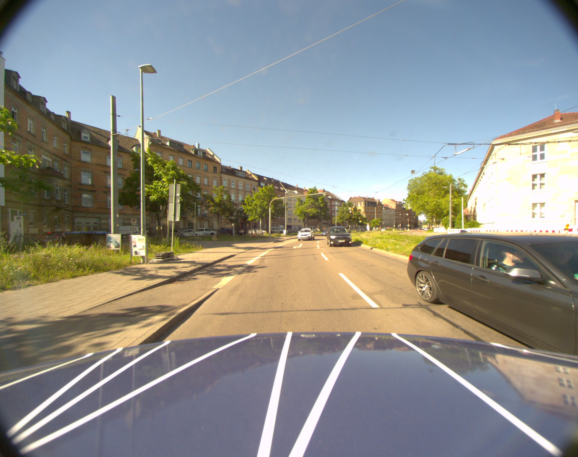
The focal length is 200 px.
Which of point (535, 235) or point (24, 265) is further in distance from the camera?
point (535, 235)

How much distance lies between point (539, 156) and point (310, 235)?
32.6 meters

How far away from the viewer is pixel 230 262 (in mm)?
10678

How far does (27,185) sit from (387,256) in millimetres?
22473

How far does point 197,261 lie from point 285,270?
4975 millimetres

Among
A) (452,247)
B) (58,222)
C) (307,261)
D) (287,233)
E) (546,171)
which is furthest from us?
(287,233)

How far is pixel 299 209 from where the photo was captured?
194 feet

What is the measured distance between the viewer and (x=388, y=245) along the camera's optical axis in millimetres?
12914

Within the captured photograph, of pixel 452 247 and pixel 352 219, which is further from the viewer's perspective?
pixel 352 219

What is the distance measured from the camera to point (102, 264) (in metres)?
7.52

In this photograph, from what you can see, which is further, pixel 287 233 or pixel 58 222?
pixel 287 233

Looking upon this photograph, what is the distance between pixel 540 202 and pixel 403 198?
3138cm

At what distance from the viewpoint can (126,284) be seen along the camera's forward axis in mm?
6069

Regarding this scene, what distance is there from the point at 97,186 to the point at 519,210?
61941 mm

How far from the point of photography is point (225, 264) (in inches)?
402

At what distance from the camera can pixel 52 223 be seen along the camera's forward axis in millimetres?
27093

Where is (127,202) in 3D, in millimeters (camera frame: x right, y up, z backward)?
(-19006, 3252, -23679)

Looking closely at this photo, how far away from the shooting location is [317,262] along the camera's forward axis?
32.1ft

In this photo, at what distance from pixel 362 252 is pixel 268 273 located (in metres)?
7.37

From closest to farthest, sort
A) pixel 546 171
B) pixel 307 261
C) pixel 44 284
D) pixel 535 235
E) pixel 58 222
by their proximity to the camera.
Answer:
pixel 44 284
pixel 307 261
pixel 535 235
pixel 546 171
pixel 58 222

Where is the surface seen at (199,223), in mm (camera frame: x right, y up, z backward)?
(-21531, 1745, -48187)

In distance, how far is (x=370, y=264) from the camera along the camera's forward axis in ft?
29.4

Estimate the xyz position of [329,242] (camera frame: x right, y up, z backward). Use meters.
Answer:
(3.33, -1.01, -17.15)
